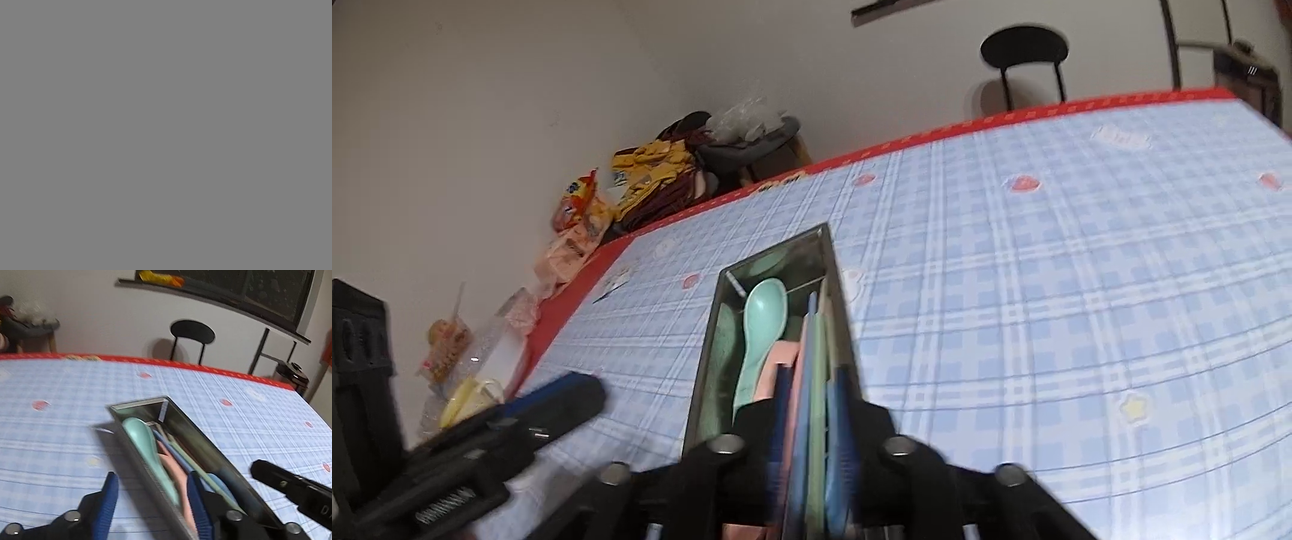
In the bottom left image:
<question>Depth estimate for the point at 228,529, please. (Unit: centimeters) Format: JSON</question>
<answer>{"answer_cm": 6.7}</answer>
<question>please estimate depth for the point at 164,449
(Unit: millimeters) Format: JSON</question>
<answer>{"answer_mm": 261}</answer>
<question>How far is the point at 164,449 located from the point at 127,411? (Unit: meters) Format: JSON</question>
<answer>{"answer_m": 0.070}</answer>
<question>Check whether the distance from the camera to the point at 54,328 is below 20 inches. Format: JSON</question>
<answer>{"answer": false}</answer>
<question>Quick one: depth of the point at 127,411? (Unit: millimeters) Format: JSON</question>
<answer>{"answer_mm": 270}</answer>
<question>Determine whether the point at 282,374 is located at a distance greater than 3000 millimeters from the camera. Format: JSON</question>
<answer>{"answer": false}</answer>
